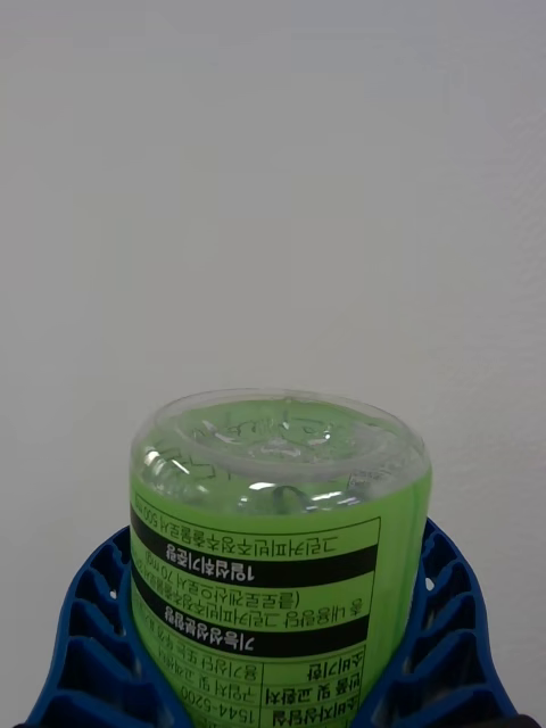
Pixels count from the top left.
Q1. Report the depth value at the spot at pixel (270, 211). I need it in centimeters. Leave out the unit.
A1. 23.2

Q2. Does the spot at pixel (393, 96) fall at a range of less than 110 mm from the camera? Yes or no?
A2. No.

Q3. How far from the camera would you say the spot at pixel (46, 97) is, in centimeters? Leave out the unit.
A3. 27.4

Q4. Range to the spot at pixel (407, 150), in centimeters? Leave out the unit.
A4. 21.2

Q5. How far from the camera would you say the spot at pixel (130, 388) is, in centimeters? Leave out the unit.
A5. 26.7

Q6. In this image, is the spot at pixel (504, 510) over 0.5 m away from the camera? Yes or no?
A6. No.

